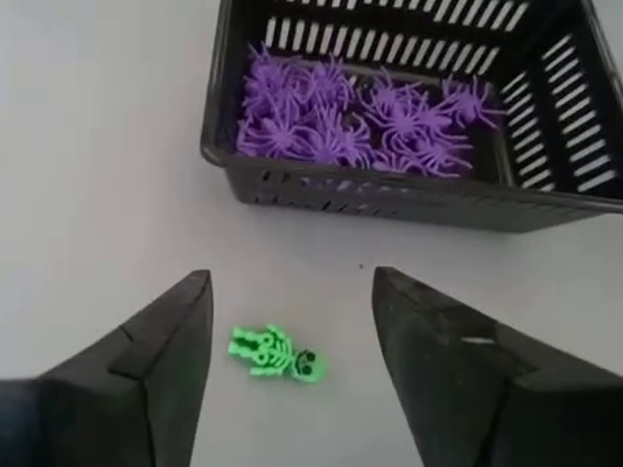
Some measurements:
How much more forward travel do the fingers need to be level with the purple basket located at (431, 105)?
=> About 13.0 cm
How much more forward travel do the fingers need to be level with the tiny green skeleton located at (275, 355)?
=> About 4.1 cm
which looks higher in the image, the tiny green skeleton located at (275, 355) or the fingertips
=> The fingertips
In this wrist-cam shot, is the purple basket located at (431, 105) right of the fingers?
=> Yes
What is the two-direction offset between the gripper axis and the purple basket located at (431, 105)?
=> Right by 7.9 cm, then up by 3.2 cm
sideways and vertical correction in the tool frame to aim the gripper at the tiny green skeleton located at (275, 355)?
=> Left by 0.1 cm, then down by 4.9 cm
